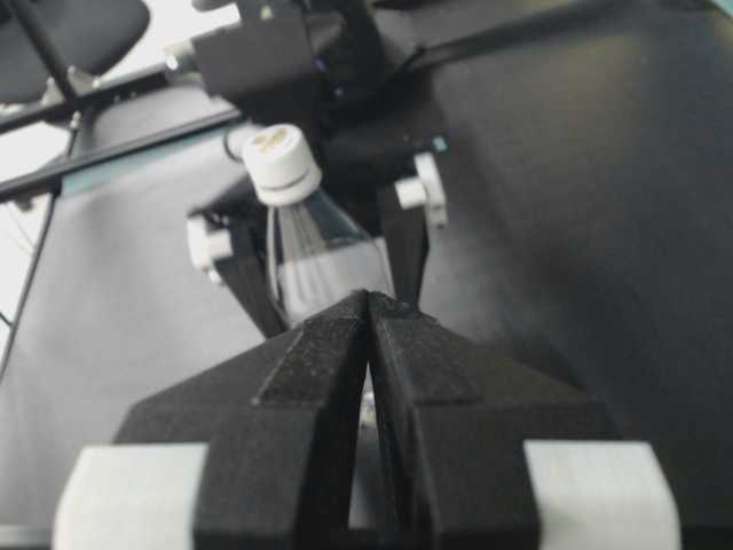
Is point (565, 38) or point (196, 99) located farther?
point (196, 99)

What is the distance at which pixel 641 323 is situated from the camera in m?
0.458

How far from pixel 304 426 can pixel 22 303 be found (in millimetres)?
657

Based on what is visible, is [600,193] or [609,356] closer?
[609,356]

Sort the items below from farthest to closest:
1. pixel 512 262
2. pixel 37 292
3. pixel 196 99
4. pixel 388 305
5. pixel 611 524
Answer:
pixel 196 99 > pixel 37 292 > pixel 512 262 > pixel 388 305 > pixel 611 524

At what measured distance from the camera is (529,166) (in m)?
0.601

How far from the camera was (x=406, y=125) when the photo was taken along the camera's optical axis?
2.298ft

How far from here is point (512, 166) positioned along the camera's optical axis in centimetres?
60.8

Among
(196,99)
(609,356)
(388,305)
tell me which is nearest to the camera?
(388,305)

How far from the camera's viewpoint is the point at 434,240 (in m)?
0.570

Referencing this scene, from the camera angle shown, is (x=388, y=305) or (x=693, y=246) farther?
(x=693, y=246)

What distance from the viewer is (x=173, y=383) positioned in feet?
1.768

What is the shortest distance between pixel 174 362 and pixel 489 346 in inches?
9.26

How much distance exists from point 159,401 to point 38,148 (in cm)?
91.7

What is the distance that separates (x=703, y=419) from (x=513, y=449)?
0.366 m

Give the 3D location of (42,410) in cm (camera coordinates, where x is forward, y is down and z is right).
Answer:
(56.0, 9.4, -24.0)

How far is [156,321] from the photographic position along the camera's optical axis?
1.956 feet

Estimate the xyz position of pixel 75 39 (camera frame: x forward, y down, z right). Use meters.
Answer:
(1.869, -0.620, -0.722)

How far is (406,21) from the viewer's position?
2.672 feet

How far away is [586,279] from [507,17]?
1.340ft

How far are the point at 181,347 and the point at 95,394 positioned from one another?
7.1 cm

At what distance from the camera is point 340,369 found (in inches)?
4.09

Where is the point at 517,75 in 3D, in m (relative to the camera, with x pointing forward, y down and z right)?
(0.706, -0.200, 0.147)
